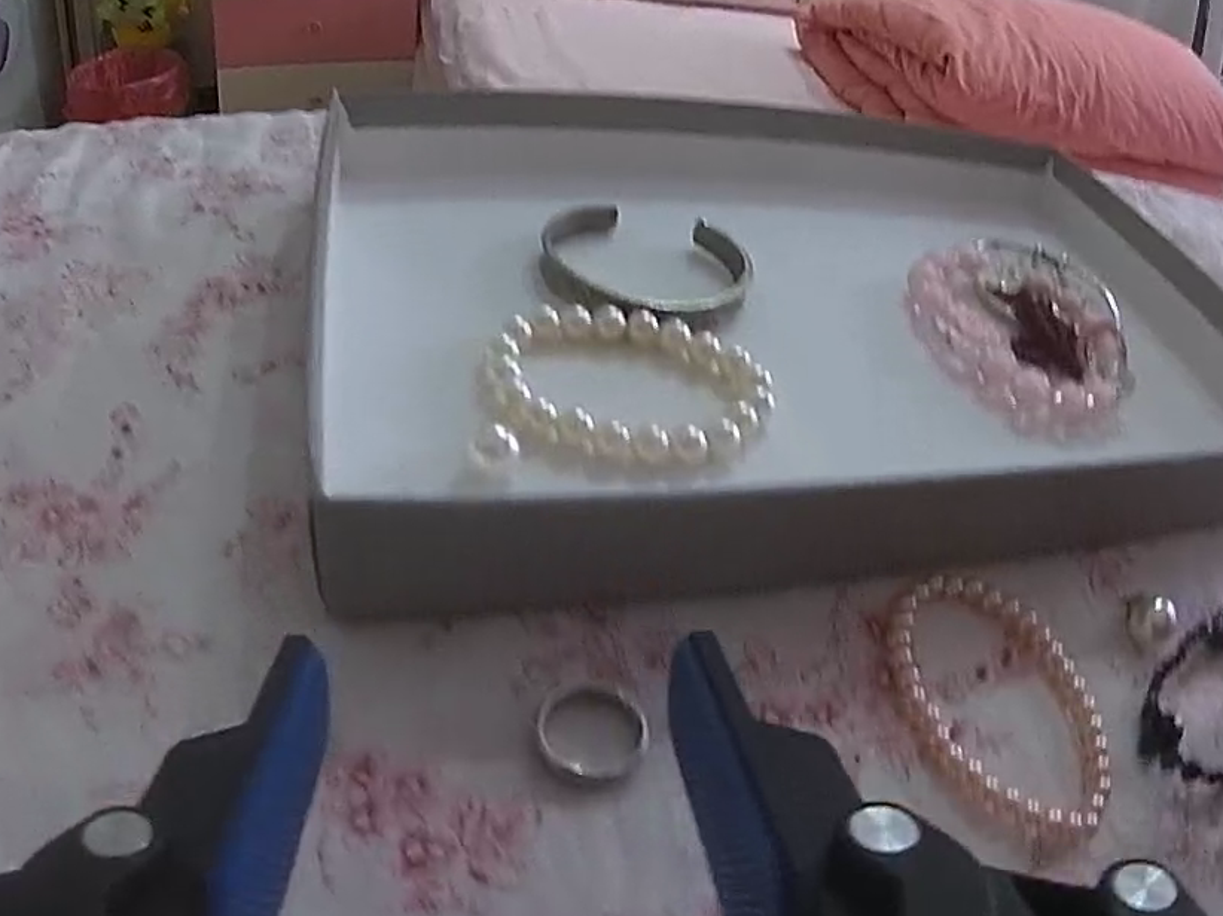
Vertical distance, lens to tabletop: 15.2 centimetres
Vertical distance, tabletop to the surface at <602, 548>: 2.1 centimetres
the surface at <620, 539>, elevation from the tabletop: 2.4 centimetres
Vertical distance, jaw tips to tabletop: 3.9 centimetres
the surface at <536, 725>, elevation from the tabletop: 0.0 centimetres
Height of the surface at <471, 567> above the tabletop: 1.7 centimetres
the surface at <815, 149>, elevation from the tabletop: 1.7 centimetres
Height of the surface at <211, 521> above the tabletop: 0.0 centimetres
